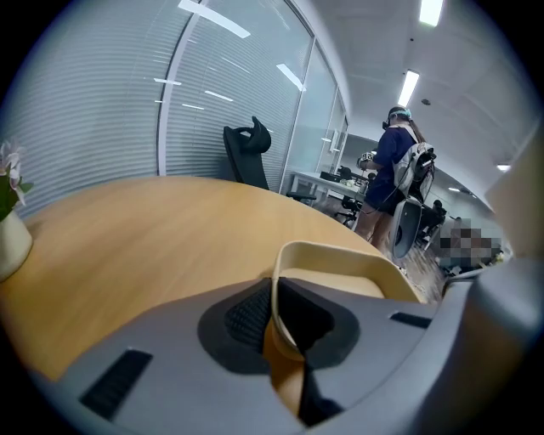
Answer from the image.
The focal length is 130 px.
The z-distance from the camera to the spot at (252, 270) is 155mm.
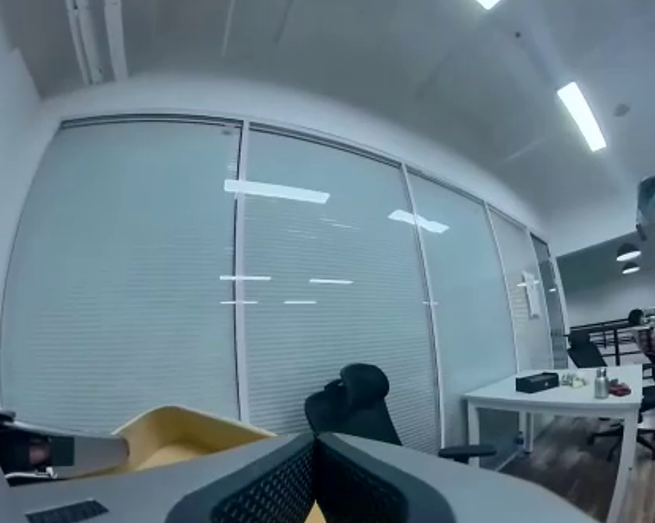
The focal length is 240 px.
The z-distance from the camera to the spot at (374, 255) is 1324mm.
